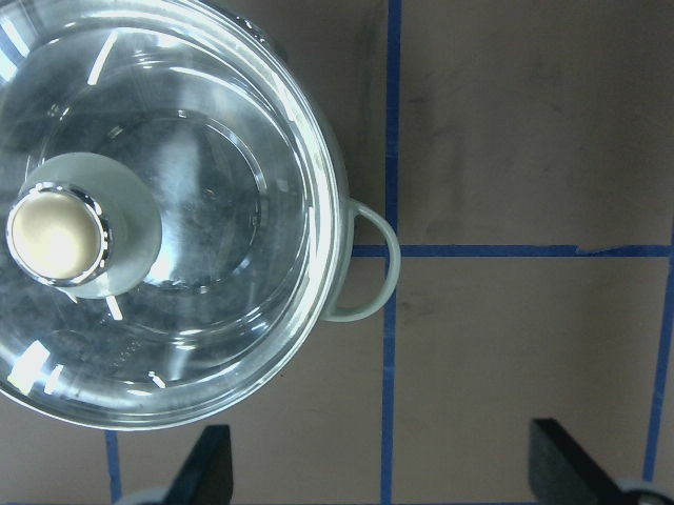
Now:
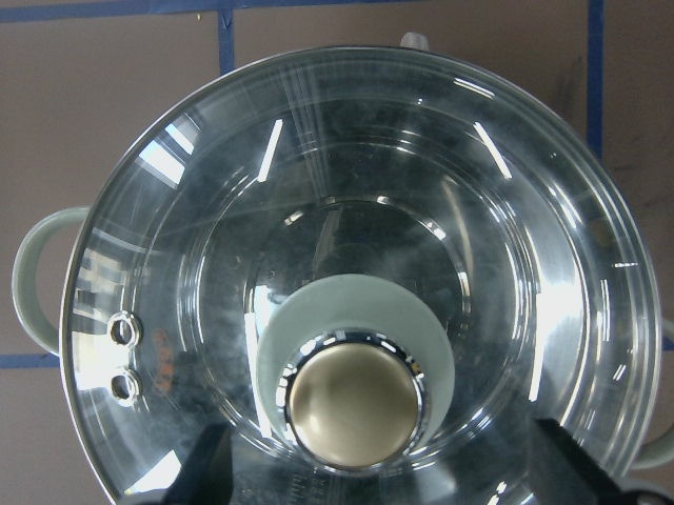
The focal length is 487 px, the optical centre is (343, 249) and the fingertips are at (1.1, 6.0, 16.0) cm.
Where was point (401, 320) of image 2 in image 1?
[102, 180]
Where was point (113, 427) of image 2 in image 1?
out of view
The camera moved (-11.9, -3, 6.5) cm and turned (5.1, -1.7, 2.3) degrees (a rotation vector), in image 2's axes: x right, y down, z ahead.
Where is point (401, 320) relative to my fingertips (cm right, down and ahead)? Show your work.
Same point in image 1: (102, 180)
Lens distortion: small
With the camera's turn undone = (102, 180) rotated by (-5.1, 1.7, -2.3) degrees = (120, 234)
Shift in x = 120 − 401 = -281 px
Pixels from centre = 120 − 343 = -223 px
Depth = (focal length × move right − pixels from centre × move ahead) / shift = (487 × (-11.9) − (-223) × 6.5) / (-281) = (-5795.3 − (-1449.5)) / (-281) = -4345.8 / (-281) = 15.5 cm
Right of the camera = (x − centre x) × depth / focal length = (401 − 343) × 15.5 / 487 = 1.8 cm
Down from the camera = (y − centre y) × depth / focal length = (320 − 249) × 15.5 / 487 = 2.3 cm
Offset = (right, down, depth) − fingertips = (1.8, 2.3, 15.5) − (1.1, 6.0, 16.0) = (0.7, -3.7, -0.5) cm
Between the fingers? no
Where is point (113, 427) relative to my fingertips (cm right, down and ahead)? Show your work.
Same point in image 1: out of view, so can't triangulate
Depth ≈ 20.0 cm
Right of the camera = (x − centre x) × depth / focal length = (113 − 343) × 20.0 / 487 = -9.4 cm
Down from the camera = (y − centre y) × depth / focal length = (427 − 249) × 20.0 / 487 = 7.3 cm
Offset = (right, down, depth) − fingertips = (-9.4, 7.3, 20.0) − (1.1, 6.0, 16.0) = (-10.5, 1.3, 4.0) cm
Between the fingers? no
